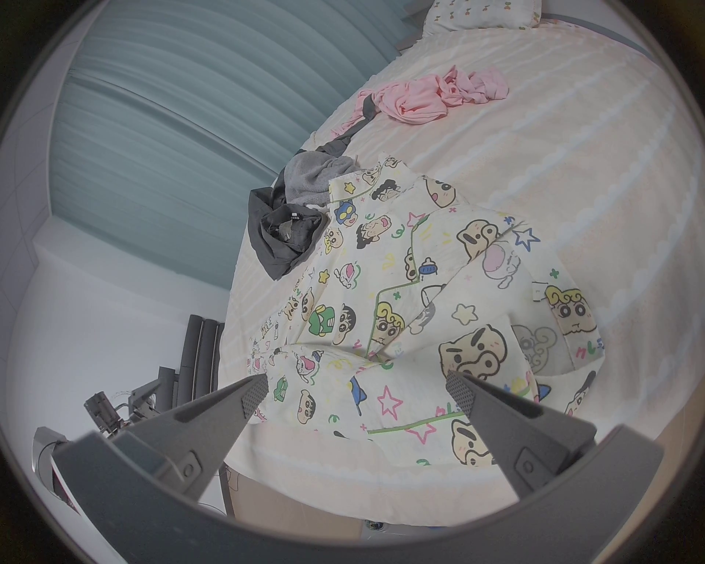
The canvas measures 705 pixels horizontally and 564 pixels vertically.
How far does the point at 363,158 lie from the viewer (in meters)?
0.391

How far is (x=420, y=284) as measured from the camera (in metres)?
0.189

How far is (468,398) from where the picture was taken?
70mm

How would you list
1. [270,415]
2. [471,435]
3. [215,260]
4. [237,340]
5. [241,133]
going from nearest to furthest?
[471,435], [270,415], [237,340], [241,133], [215,260]

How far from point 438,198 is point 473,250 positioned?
0.236 feet

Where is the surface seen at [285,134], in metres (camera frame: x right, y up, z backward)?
(-0.480, 1.062, -1.106)

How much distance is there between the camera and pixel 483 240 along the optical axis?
5.99 inches

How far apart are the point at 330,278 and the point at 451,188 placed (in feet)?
0.686

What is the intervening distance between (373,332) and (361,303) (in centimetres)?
5.3

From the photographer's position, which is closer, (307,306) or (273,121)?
(307,306)

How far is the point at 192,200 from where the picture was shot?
4.231ft

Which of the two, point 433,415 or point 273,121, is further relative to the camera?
point 273,121

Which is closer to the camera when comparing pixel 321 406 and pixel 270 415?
pixel 321 406

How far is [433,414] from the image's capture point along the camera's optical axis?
4.67 inches

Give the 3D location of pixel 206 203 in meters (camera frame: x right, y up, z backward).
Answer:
(-1.299, 0.700, -1.365)

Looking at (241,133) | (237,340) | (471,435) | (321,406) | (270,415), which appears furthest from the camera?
(241,133)

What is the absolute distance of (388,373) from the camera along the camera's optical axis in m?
0.149

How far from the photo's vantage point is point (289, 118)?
1.028 metres

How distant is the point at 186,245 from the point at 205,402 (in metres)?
2.377

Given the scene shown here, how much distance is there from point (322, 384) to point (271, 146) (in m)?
1.561

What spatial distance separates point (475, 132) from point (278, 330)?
1.589ft

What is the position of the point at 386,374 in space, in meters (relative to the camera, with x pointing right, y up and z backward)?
(0.029, -0.077, -0.149)

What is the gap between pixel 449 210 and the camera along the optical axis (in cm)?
17.7
